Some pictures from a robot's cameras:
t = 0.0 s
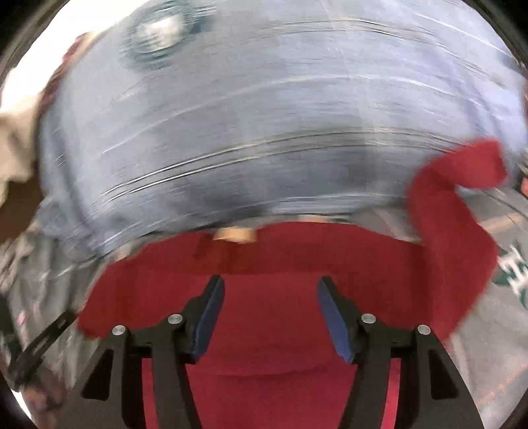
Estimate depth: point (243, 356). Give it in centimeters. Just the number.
13.5
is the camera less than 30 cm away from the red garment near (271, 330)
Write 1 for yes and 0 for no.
1
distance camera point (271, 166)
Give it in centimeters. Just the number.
24.4
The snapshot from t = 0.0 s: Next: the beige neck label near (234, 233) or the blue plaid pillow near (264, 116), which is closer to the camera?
blue plaid pillow
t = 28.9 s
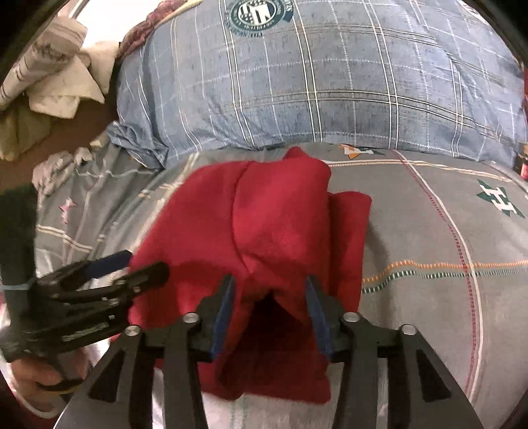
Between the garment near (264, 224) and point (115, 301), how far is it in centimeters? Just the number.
12.5
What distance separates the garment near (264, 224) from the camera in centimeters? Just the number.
14.6
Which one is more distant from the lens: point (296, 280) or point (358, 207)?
point (358, 207)
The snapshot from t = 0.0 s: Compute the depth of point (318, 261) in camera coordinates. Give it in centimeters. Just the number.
19.6
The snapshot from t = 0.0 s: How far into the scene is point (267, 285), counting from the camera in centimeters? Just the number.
17.8
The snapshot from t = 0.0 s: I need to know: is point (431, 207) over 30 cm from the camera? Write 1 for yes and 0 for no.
0
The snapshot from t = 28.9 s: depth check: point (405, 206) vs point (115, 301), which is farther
point (405, 206)
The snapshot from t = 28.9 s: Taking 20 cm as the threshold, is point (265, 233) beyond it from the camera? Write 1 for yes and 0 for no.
0
